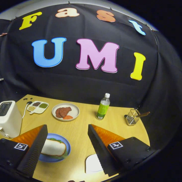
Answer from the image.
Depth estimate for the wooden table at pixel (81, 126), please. 47.6 cm
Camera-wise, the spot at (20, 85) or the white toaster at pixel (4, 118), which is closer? The white toaster at pixel (4, 118)
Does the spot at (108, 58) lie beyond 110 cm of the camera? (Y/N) N
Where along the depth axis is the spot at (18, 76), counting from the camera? 66.7 cm
